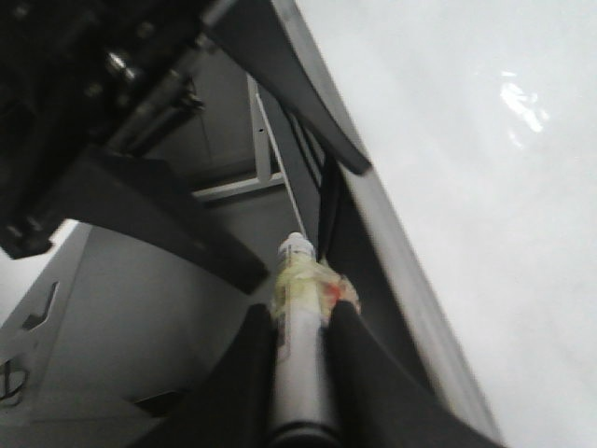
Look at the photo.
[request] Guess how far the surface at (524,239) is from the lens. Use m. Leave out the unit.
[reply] 0.205
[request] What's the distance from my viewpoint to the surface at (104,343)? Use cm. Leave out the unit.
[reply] 112.5
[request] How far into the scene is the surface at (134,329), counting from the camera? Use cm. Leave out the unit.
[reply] 113.7
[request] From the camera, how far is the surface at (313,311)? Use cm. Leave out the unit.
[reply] 11.5
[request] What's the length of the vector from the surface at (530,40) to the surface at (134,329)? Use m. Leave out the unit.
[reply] 1.119
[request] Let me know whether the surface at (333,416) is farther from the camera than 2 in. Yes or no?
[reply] yes
